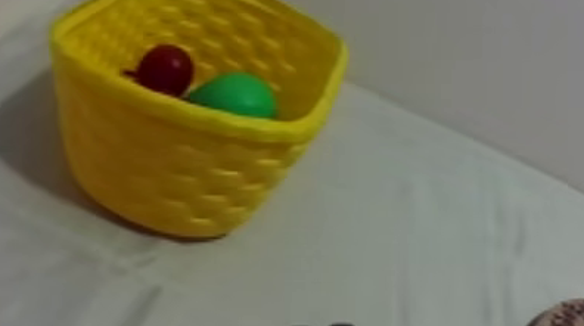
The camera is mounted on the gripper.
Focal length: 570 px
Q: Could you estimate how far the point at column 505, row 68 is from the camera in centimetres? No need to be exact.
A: About 60 cm
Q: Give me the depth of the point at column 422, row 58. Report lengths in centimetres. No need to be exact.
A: About 62 cm
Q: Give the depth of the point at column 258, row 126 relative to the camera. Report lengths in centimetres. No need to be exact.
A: About 31 cm
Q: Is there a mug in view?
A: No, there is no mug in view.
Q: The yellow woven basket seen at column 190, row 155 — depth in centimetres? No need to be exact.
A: About 32 cm
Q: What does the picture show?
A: A yellow basket with a weave pattern sits on a pale surface, holding a dark red round object and a smooth green one.
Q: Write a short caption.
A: Red and green objects rest inside a yellow basket.
